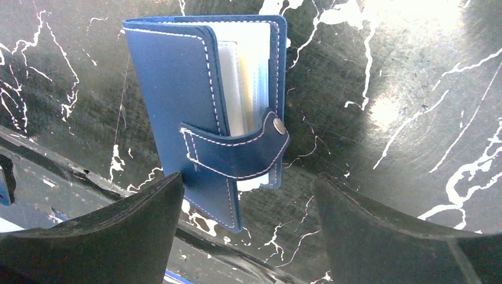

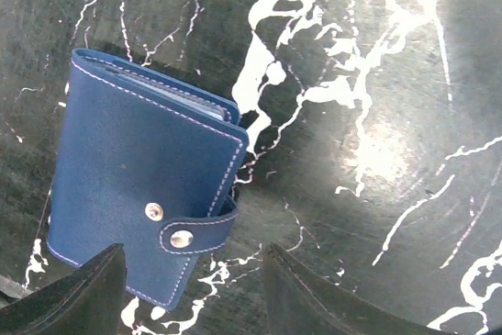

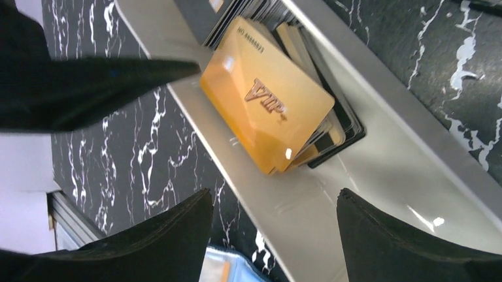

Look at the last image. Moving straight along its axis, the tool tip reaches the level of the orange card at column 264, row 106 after 5.0 cm.
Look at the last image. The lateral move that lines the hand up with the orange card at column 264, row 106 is 0.1 cm right.
